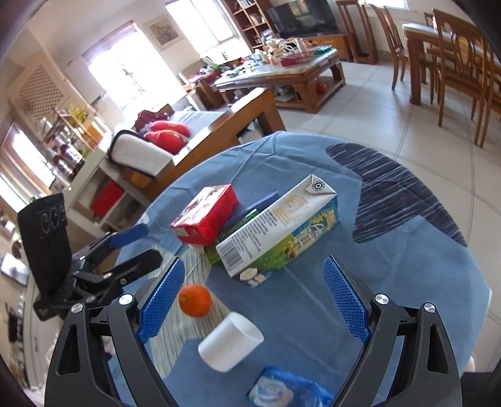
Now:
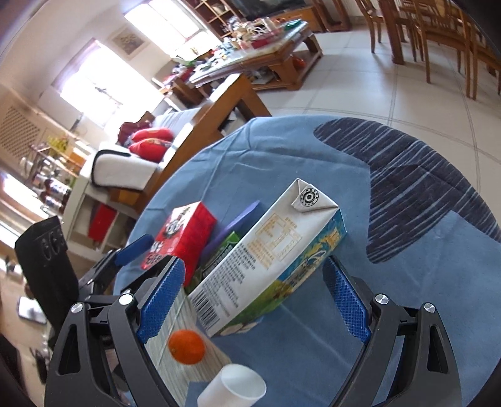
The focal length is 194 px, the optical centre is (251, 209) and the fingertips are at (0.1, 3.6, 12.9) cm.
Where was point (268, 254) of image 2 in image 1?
[286, 217]
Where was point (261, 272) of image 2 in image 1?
[280, 227]
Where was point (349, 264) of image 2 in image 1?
[339, 241]
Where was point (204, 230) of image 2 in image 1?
[230, 207]
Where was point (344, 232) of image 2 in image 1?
[338, 219]
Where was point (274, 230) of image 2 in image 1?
[292, 203]
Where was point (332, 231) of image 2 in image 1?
[330, 210]
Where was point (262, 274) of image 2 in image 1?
[281, 229]
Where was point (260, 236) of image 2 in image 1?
[282, 205]
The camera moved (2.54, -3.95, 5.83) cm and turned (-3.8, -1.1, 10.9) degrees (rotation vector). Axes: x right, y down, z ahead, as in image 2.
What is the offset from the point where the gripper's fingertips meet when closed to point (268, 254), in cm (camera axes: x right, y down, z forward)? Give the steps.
Match in image 1: (286, 217)
Lens distortion: small
Without the rotation = (286, 217) rotated by (3.8, 1.1, -10.9) degrees = (290, 197)
Disparity in y = 197 - 254 = -57 px
Pixels from centre = 197 - 209 = -12 px
Depth = (focal length * move down - pixels from centre * move ahead) / disparity = (194 * (-3.95) - (-12) * 5.83) / (-57) = (-766.3 - (-69.96)) / (-57) = -696.34 / (-57) = 12.2 cm
Right of the camera = (x - centre x) * depth / focal length = (268 - 251) * 12.2 / 194 = 1.1 cm
Down from the camera = (y - centre y) * depth / focal length = (254 - 209) * 12.2 / 194 = 2.8 cm
Offset = (right, down, depth) - fingertips = (1.1, 2.8, 12.2) - (0.1, 3.6, 12.9) = (1.0, -0.8, -0.7) cm
If I closed now, would that point be between the fingertips? yes
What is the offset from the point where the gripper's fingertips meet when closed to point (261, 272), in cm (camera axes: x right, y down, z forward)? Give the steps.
Match in image 1: (280, 227)
Lens distortion: small
Without the rotation = (280, 227) rotated by (3.8, 1.1, -10.9) degrees = (285, 208)
Disparity in y = 208 - 272 = -64 px
Pixels from centre = 208 - 209 = -1 px
Depth = (focal length * move down - pixels from centre * move ahead) / disparity = (194 * (-3.95) - (-1) * 5.83) / (-64) = (-766.3 - (-5.83)) / (-64) = -760.47 / (-64) = 11.9 cm
Right of the camera = (x - centre x) * depth / focal length = (261 - 251) * 11.9 / 194 = 0.6 cm
Down from the camera = (y - centre y) * depth / focal length = (272 - 209) * 11.9 / 194 = 3.9 cm
Offset = (right, down, depth) - fingertips = (0.6, 3.9, 11.9) - (0.1, 3.6, 12.9) = (0.5, 0.3, -1.0) cm
If I closed now, would that point be between the fingertips? yes
